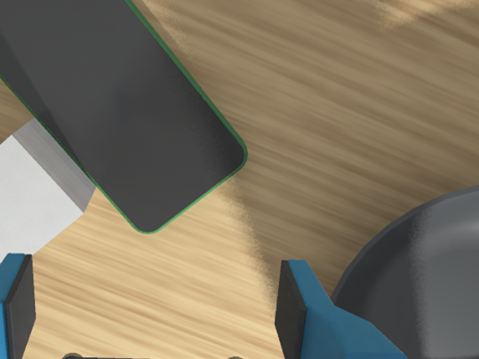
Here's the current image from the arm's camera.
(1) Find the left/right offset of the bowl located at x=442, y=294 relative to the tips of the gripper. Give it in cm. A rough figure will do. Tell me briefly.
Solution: Close to 16 cm to the right.
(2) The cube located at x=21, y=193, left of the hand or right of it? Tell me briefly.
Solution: Hmm, left.
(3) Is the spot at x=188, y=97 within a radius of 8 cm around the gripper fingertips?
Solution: No.
